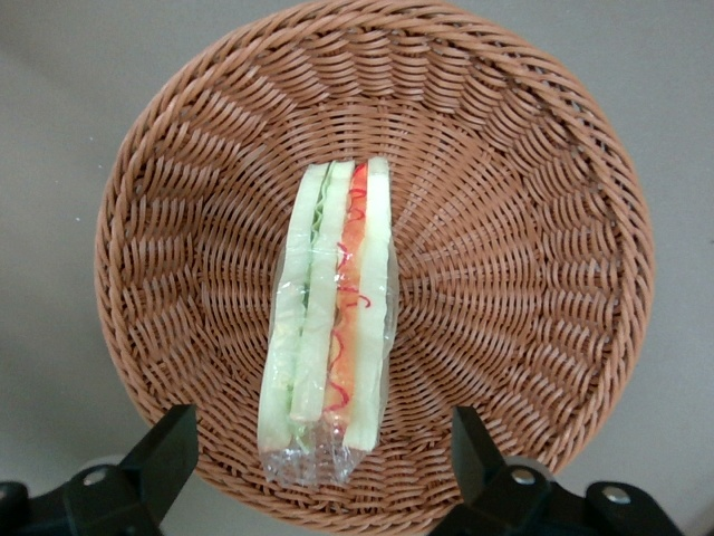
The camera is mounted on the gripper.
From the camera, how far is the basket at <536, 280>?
26.3 cm
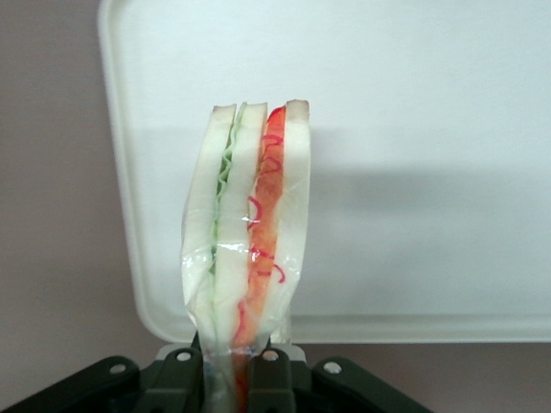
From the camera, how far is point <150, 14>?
24.0 cm
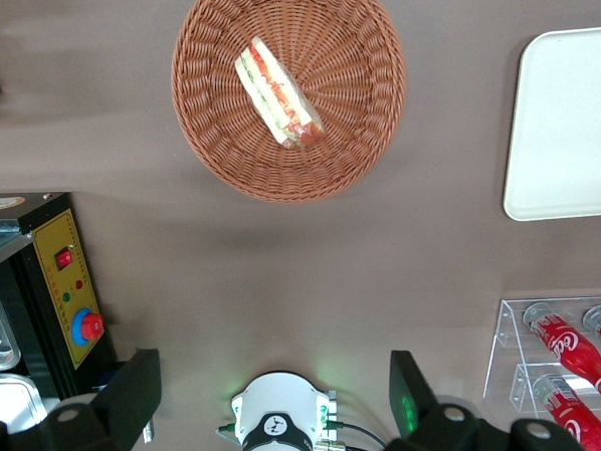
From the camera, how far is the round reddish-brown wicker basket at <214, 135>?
54.1 cm
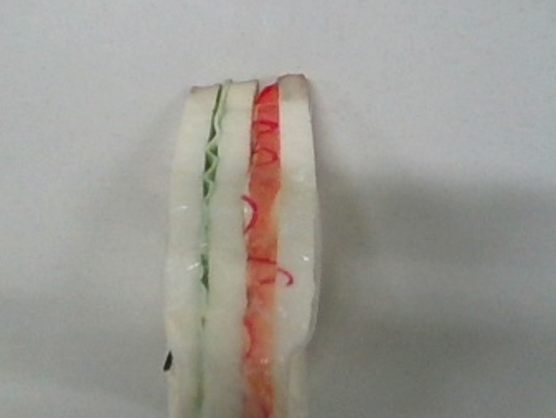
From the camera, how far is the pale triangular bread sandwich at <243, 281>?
19.6 cm
